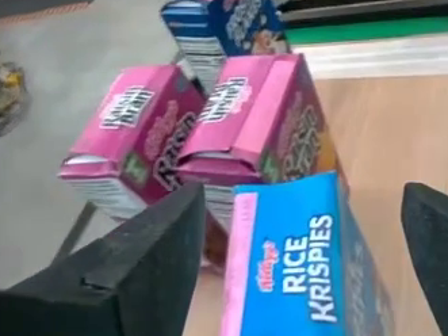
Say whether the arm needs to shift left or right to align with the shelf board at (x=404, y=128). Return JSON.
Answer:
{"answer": "right"}
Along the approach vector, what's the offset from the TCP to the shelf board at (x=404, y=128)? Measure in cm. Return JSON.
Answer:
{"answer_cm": 19.5}
